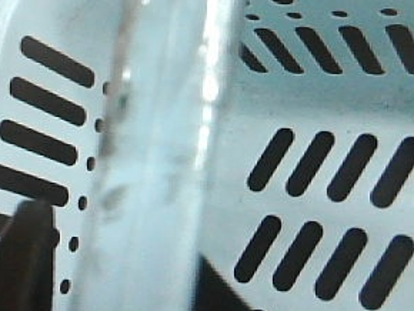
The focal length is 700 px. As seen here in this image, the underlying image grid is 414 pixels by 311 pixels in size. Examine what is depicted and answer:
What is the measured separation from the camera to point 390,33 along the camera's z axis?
10.69 inches

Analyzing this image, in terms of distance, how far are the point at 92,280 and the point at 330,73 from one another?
0.805ft

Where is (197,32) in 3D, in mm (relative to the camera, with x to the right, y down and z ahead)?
(-1, -14, 81)

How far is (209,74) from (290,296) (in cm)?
24.7

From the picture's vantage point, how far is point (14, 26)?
237 millimetres

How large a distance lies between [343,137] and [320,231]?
1.64 inches

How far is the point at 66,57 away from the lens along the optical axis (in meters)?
0.266

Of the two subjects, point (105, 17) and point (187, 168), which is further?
point (105, 17)

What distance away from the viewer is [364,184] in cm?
31.5

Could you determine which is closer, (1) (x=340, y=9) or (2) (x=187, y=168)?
(2) (x=187, y=168)

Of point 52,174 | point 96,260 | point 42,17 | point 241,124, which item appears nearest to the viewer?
point 96,260

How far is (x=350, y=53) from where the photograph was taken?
0.292 m

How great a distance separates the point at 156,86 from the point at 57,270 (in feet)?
0.673

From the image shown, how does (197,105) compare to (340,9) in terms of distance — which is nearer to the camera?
(197,105)

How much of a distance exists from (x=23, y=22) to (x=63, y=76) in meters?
0.033

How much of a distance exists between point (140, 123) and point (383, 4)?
0.189 metres

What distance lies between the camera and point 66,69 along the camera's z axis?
0.883ft

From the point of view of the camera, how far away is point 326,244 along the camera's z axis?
315 millimetres

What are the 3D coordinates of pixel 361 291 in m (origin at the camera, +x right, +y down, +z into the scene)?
(0.060, 0.053, 0.307)

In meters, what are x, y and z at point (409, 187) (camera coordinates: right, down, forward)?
(0.080, 0.012, 0.308)

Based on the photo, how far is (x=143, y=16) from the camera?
0.267 feet

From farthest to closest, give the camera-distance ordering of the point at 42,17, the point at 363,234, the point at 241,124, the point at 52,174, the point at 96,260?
1. the point at 241,124
2. the point at 363,234
3. the point at 52,174
4. the point at 42,17
5. the point at 96,260

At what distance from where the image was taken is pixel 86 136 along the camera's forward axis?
11.05 inches
